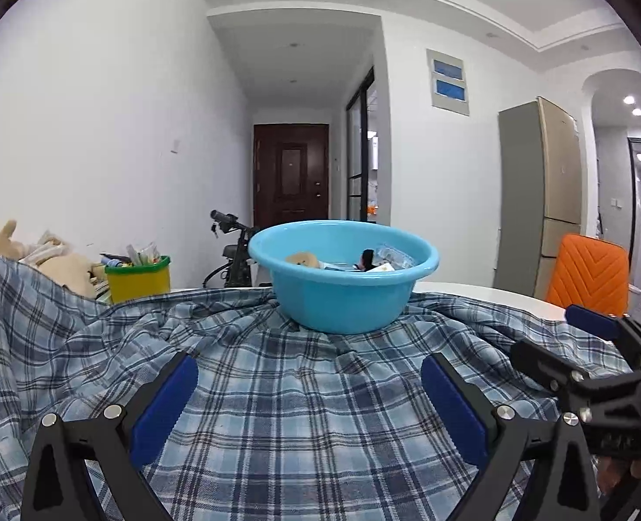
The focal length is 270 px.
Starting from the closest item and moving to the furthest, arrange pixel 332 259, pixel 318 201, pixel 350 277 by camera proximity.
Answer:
1. pixel 350 277
2. pixel 332 259
3. pixel 318 201

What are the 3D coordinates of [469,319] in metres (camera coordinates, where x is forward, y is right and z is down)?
(0.362, 0.232, 0.088)

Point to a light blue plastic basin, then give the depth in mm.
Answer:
(341,296), 332 mm

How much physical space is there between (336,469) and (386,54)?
204.6cm

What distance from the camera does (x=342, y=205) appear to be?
353.2cm

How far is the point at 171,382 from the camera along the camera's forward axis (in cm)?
8.0

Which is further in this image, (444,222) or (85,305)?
(444,222)

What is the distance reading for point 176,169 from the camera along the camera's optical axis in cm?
127.0

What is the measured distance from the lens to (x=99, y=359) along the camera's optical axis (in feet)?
0.84

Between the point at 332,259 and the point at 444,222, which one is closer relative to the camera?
the point at 332,259

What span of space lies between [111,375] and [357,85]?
118.10 inches

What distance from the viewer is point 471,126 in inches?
61.07

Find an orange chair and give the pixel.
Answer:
(588, 274)

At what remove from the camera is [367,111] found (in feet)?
7.97

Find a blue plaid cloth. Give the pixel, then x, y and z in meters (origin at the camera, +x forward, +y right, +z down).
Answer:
[267, 418], at (0.214, -0.048, 0.146)

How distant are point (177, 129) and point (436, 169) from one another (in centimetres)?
161.0

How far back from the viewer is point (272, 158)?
4015 mm

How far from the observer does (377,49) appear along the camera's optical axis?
5.047 feet

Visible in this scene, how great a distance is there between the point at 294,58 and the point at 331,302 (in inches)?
111.87

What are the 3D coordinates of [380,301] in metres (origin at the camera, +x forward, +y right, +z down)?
(0.342, 0.078, 0.052)
